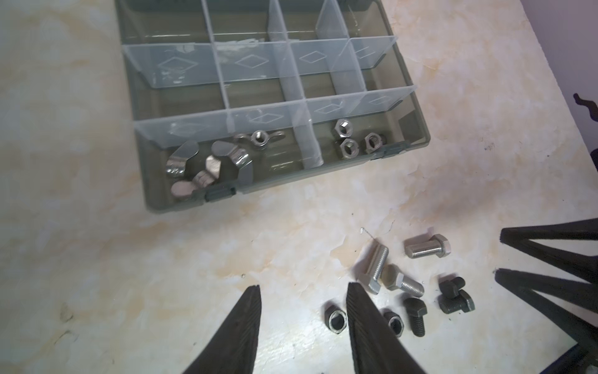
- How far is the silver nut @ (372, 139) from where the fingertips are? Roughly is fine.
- Around 23 cm, I'd say.
